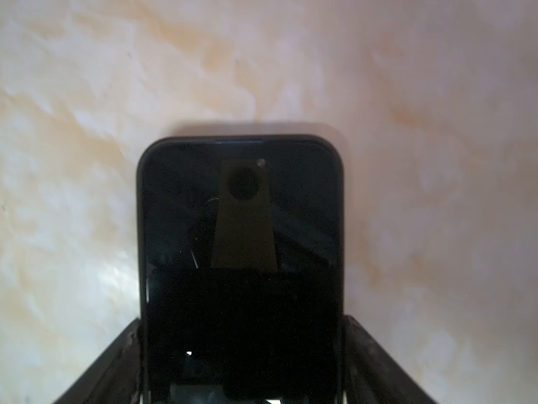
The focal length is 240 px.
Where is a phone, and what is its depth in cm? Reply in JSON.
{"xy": [241, 201], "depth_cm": 8.8}
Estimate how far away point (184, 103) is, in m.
0.094
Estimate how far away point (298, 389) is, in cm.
8.9
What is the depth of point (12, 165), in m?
0.095
